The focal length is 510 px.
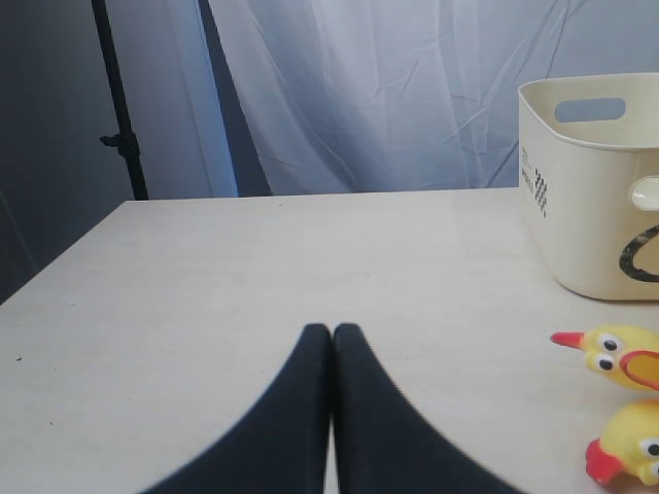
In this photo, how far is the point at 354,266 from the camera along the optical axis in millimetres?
541

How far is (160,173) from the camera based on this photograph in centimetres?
114.8

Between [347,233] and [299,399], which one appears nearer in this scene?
[299,399]

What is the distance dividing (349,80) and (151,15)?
43.1cm

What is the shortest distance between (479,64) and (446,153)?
149 mm

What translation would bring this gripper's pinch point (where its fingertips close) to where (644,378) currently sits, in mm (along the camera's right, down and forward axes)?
(171, 53, 161)

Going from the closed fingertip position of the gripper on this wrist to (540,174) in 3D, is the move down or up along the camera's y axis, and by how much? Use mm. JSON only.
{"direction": "up", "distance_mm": 76}

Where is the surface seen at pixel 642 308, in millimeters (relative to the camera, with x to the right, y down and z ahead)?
(265, 71, 433)

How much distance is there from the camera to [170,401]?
390 millimetres

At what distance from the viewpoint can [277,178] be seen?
3.351 ft

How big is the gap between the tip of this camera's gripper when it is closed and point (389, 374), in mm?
291

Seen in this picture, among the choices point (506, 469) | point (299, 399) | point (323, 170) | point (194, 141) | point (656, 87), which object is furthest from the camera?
point (194, 141)

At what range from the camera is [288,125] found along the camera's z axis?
942mm

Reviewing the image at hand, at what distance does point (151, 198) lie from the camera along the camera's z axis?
46.07 inches

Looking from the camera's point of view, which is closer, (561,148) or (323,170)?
(561,148)

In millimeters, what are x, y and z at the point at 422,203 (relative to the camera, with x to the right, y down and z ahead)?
(124, -28, 663)

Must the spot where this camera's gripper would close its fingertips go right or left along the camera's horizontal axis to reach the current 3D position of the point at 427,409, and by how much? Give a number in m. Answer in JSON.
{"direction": "right", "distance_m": 0.069}

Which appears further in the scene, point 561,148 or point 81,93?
point 81,93

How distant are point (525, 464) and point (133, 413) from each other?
10.83 inches

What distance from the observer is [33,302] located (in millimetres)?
537

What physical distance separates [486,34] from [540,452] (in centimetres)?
58.7

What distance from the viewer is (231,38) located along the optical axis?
0.91 m

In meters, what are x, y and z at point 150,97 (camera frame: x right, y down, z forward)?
(-0.371, -0.266, 1.068)

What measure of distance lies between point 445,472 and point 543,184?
434 millimetres

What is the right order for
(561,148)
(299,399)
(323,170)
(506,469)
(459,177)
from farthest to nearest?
1. (323,170)
2. (459,177)
3. (561,148)
4. (506,469)
5. (299,399)

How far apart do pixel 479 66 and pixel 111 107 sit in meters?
0.59

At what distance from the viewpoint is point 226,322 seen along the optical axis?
1.547 feet
